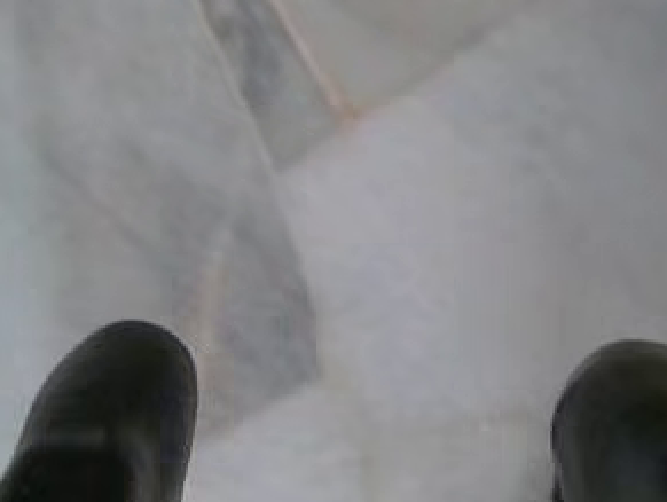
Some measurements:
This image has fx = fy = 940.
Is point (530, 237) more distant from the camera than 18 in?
Yes.
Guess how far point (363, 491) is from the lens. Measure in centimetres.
About 58.2 cm.
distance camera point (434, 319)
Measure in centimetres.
About 59.3 cm.
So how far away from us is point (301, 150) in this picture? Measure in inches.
About 24.3 in.
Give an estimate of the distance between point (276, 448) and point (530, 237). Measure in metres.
About 0.210 m.
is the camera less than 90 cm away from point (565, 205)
Yes.
